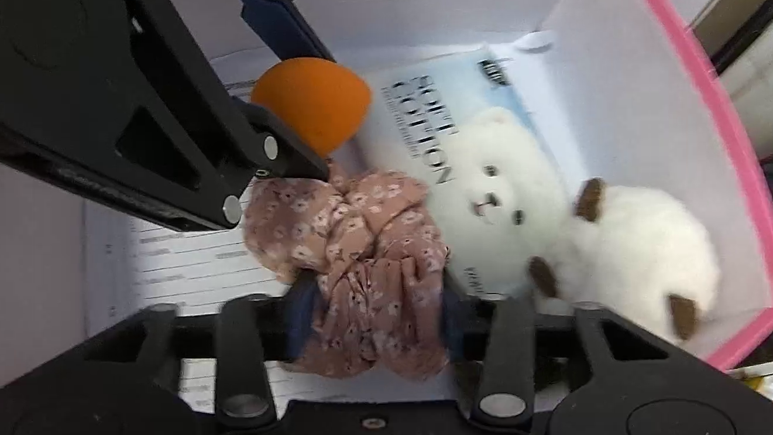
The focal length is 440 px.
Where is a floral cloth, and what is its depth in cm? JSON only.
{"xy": [374, 245], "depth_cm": 13.8}
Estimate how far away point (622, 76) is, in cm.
19.5
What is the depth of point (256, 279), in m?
0.192
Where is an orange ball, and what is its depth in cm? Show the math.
Position in the image: (315, 96)
Edge pixels: (275, 65), (357, 130)
Apparent span = √((357 - 275)² + (130 - 65)²) = 105 px
Real span ≈ 4.0 cm
Depth = focal length · real span / apparent span = 440 · 4.0 / 105 = 16.8 cm
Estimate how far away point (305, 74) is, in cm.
15.7
